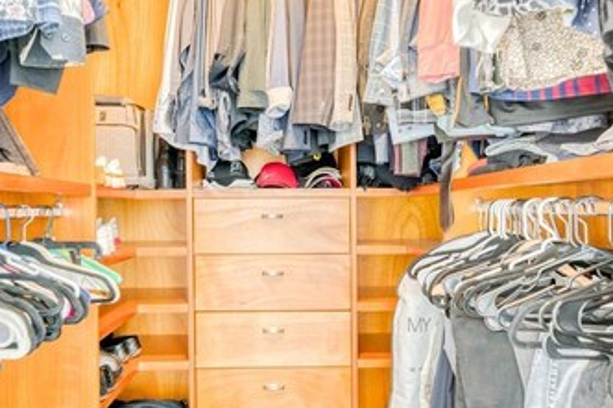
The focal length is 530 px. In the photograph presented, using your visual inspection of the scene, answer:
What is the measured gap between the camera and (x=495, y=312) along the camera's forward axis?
0.84 m

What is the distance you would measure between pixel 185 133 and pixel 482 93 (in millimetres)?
1030

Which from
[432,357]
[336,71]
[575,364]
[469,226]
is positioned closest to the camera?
[575,364]

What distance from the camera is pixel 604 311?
67 cm

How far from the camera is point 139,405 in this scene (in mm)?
2017

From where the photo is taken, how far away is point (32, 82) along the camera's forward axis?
0.94 metres

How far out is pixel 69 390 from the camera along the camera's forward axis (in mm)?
1397

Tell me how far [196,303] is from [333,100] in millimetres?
870

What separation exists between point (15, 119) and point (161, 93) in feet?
1.62

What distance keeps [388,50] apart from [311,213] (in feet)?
2.20

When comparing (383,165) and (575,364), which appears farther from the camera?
(383,165)

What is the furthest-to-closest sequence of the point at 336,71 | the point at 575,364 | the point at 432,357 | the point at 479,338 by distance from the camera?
the point at 336,71, the point at 432,357, the point at 479,338, the point at 575,364

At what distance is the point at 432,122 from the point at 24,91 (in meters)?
1.18

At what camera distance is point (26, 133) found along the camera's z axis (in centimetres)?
142

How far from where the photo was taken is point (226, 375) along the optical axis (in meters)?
1.90

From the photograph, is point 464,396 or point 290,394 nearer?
point 464,396

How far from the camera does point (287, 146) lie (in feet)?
6.12

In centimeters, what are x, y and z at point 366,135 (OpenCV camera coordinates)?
(21, -24, 192)

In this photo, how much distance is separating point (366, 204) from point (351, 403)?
0.83 meters

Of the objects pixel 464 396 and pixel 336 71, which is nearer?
pixel 464 396

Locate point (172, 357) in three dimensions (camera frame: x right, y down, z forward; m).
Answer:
(-0.52, 0.60, 2.01)

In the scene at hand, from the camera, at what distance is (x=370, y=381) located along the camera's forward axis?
226 cm

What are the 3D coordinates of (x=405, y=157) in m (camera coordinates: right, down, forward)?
(0.33, -0.15, 1.80)
